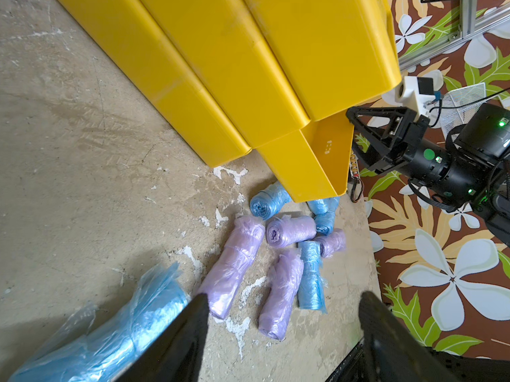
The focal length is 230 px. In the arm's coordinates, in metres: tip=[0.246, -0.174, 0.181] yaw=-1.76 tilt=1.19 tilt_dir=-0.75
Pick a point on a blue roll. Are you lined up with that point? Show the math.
Blue roll: at (107, 335)
Going straight down, the gripper lands at: (142, 298)
Offset right in the image ≈ -0.016 m
Offset up in the image ≈ -0.021 m
Image right, in the arm's axes = (cos(yaw), sin(yaw)) = (cos(-1.76), sin(-1.76)) = (-0.188, -0.982)
Image up, in the arm's axes = (-sin(yaw), cos(yaw)) = (0.982, -0.188)
Move = offset right * image right + offset up * image up = -0.016 * (-0.188, -0.982) + (-0.021) * (0.982, -0.188) = (-0.018, 0.020) m
Target = tip + move = (0.246, -0.174) + (-0.018, 0.020) = (0.228, -0.154) m
Length of the move = sqrt((-0.018)^2 + 0.020^2) = 0.027 m
Lined up (within 0.02 m)? 0.027 >= 0.02, so no
